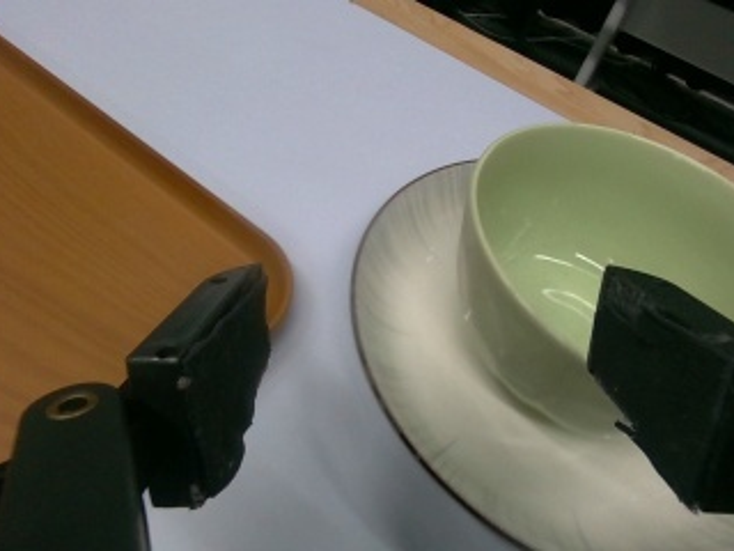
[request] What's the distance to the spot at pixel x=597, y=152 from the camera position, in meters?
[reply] About 0.202 m
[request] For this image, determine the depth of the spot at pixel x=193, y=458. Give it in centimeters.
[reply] About 7.1 cm
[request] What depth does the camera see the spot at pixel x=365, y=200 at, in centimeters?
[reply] About 25.4 cm
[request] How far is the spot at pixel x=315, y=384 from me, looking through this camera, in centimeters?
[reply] About 18.9 cm
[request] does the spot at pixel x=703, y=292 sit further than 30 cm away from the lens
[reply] Nope
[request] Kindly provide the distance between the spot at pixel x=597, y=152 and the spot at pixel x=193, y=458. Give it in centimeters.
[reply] About 19.4 cm
